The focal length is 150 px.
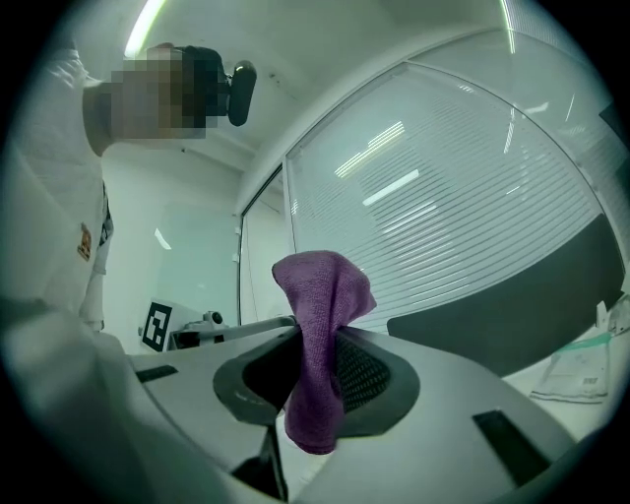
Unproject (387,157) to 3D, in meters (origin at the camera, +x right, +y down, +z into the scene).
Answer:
(0.324, -0.425, 0.573)

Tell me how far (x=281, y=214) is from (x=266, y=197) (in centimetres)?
29.1

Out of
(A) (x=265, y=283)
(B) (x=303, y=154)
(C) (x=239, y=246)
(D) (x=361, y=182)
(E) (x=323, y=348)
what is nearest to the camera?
(E) (x=323, y=348)

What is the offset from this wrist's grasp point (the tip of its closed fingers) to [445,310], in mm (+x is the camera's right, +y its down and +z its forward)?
(335, 99, 185)

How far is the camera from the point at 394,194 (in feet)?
1.721

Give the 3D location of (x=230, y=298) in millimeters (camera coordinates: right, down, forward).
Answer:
(-814, 462, 1275)

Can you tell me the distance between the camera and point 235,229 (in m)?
1.622

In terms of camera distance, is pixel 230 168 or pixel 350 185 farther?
pixel 230 168

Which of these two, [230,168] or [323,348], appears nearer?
[323,348]

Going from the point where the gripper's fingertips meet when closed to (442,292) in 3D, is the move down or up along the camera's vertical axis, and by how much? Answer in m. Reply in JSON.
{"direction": "down", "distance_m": 0.072}

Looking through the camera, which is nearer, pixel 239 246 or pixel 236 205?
pixel 239 246

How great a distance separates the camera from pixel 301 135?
3.588 ft

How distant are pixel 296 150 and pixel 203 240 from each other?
1266 mm

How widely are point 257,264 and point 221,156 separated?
186.8cm

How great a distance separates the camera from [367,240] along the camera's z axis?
56.7 centimetres

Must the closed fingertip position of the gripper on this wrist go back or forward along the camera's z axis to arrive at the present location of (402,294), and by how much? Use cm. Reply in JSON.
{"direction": "forward", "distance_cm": 33.0}

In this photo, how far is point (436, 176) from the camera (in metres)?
0.416

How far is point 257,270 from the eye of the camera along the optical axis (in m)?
1.744

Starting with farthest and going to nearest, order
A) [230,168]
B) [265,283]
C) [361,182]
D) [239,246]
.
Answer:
[230,168], [265,283], [239,246], [361,182]

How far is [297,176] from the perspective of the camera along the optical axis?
1050 millimetres

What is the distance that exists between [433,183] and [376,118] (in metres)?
0.573

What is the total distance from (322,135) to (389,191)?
0.826 meters

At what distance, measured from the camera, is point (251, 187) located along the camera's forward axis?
1.632 m

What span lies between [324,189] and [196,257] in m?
1.324

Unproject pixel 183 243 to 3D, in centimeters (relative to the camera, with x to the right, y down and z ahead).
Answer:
(-127.5, -6.6, 115.7)

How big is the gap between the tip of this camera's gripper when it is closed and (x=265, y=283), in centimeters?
177.9

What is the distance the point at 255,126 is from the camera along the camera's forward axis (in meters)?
1.759
